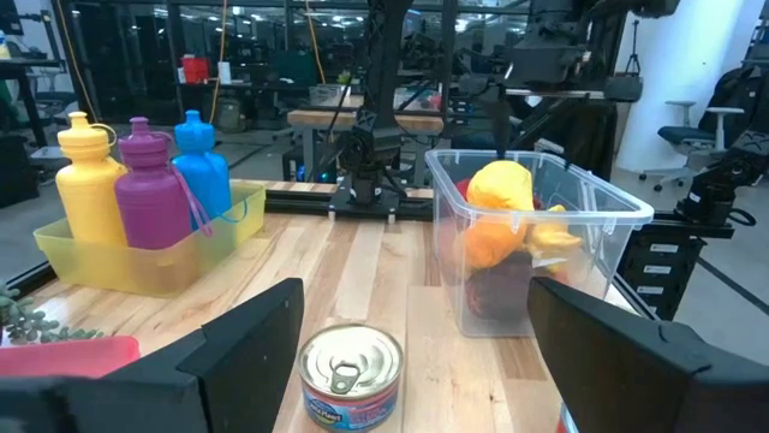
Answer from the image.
<question>How far am I from the tin can at (351, 355), measured at the fingertips, in millimetres?</question>
<answer>approx 240 mm</answer>
